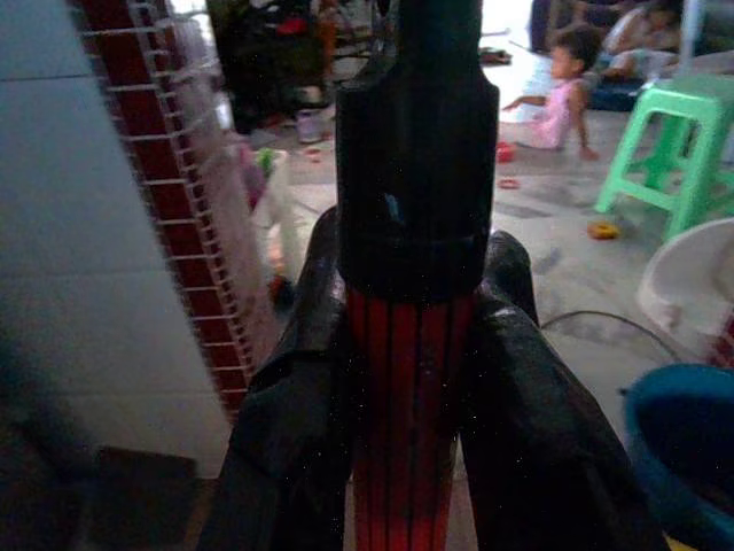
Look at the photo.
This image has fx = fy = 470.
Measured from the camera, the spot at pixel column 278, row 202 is 111.9 cm away.
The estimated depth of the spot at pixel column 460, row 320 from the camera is 6.8 cm.
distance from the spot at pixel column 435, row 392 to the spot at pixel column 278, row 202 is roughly 108.7 cm
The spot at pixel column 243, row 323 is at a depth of 67.1 cm.
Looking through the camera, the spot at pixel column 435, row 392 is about 7.3 cm away.
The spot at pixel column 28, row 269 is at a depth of 62.7 cm.
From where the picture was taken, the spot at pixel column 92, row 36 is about 45.2 cm away.
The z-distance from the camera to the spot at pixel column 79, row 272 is 62.3 cm.
